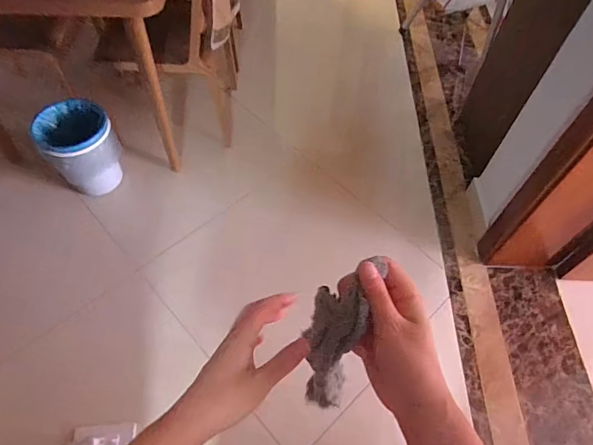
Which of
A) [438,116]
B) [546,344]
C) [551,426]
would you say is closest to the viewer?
[551,426]

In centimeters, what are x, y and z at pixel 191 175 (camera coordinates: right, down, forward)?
(-44.8, -19.8, 176.9)

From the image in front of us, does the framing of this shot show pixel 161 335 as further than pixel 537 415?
Yes

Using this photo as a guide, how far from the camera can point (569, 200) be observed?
1.288 m

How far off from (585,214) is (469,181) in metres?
0.428

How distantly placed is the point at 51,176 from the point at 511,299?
2172mm

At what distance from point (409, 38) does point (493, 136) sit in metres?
0.931

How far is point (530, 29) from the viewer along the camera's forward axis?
1.204 meters

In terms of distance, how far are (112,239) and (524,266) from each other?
61.46 inches

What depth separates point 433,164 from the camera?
172.9cm

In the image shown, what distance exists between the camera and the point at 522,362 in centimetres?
131.4

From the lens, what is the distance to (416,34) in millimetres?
2100

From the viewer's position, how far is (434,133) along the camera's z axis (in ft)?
5.965

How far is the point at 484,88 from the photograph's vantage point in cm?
151.0

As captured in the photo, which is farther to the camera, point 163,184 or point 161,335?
point 163,184

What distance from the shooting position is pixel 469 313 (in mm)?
1383

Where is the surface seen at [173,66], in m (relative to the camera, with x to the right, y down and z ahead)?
(-0.400, -0.508, 1.355)

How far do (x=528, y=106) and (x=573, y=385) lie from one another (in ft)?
2.778

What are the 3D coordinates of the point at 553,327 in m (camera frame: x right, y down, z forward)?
(0.832, 0.338, 1.345)

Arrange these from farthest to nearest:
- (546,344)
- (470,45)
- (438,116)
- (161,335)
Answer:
(470,45)
(438,116)
(161,335)
(546,344)

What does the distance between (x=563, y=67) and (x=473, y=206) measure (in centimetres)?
60.0

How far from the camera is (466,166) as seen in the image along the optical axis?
5.399 ft

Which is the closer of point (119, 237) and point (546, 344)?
point (546, 344)
